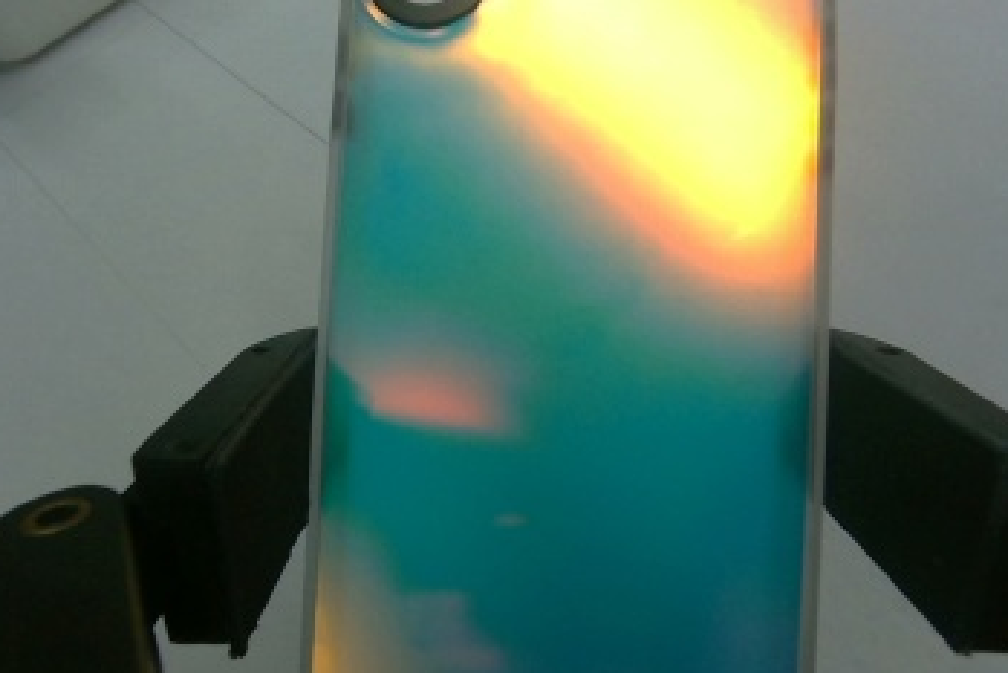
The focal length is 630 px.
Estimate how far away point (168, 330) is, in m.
0.22
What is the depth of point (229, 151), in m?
0.26
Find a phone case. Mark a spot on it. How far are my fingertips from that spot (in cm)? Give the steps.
Where the fingertips would meet: at (554, 371), depth ≈ 11.2 cm
Phone case: at (573, 348), depth ≈ 8.2 cm
Ahead = object depth − fingertip depth = 8.2 − 11.2 = -3.0 cm
Right of the fingertips ≈ 0.0 cm
Down from the fingertips ≈ -0.5 cm
Straight-line distance = √(ahead² + right² + down²) = √((-3.0)² + 0.0² + (-0.5)²) = 3.0 cm
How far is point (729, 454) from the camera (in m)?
0.08
